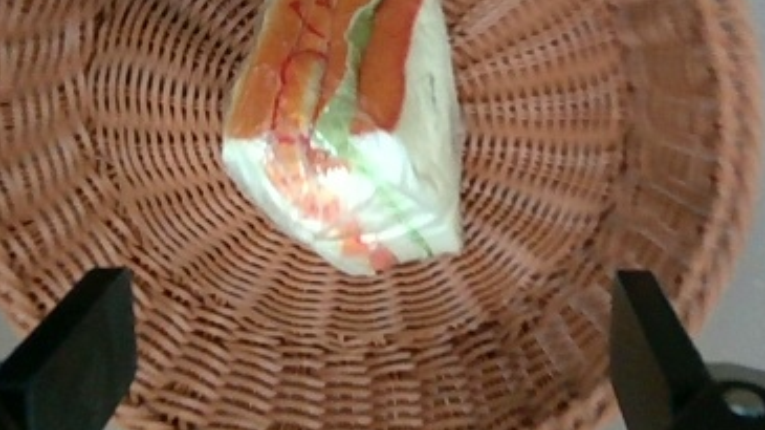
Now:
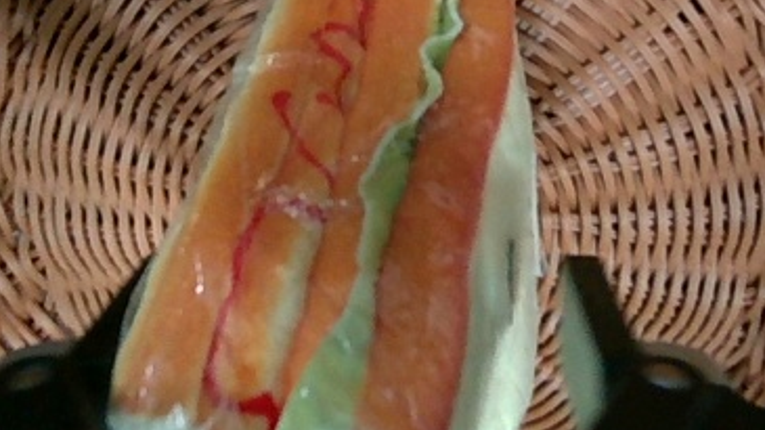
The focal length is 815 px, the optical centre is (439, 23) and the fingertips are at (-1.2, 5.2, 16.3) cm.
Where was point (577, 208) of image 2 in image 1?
[485, 97]
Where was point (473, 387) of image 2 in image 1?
[410, 118]
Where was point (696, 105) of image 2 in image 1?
[557, 22]
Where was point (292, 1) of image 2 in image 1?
out of view
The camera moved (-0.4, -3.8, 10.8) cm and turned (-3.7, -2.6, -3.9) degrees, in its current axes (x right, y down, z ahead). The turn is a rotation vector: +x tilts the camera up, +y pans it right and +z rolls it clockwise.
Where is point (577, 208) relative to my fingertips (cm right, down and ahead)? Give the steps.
Same point in image 1: (485, 97)
Lens distortion: small
Corrected for the turn = (485, 97) rotated by (3.7, 2.6, 3.9) degrees = (519, 49)
Shift in y = 49 - 208 = -159 px
Pixels from centre = 49 - 23 = 26 px
Depth = (focal length × move down - pixels from centre × move ahead) / shift = (815 × (-3.8) - 26 × 10.8) / (-159) = (-3097 - 280.8) / (-159) = -3377.8 / (-159) = 21.2 cm
Right of the camera = (x - centre x) × depth / focal length = (577 - 439) × 21.2 / 815 = 3.6 cm
Down from the camera = (y - centre y) × depth / focal length = (208 - 23) × 21.2 / 815 = 4.8 cm
From the fingertips = (right, down, depth) - fingertips = (3.6, 4.8, 21.2) - (-1.2, 5.2, 16.3) = (4.8, -0.4, 4.9) cm
Is that point where the fingertips would close? no
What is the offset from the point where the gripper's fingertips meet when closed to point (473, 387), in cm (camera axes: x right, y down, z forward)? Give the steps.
Same point in image 1: (410, 118)
Lens distortion: small
Corrected for the turn = (410, 118) rotated by (3.7, 2.6, 3.9) degrees = (442, 64)
Shift in y = 64 - 387 = -323 px
Pixels from centre = 64 - 23 = 41 px
Depth = (focal length × move down - pixels from centre × move ahead) / shift = (815 × (-3.8) - 41 × 10.8) / (-323) = (-3097 - 442.8) / (-323) = -3539.8 / (-323) = 11.0 cm
Right of the camera = (x - centre x) × depth / focal length = (473 - 439) × 11.0 / 815 = 0.5 cm
Down from the camera = (y - centre y) × depth / focal length = (387 - 23) × 11.0 / 815 = 4.9 cm
From the fingertips = (right, down, depth) - fingertips = (0.5, 4.9, 11.0) - (-1.2, 5.2, 16.3) = (1.7, -0.3, -5.3) cm
Is that point where the fingertips would close? no
